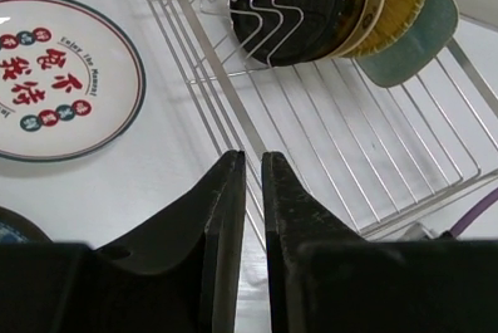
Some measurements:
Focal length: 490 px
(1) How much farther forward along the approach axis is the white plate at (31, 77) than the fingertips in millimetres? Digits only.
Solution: 207
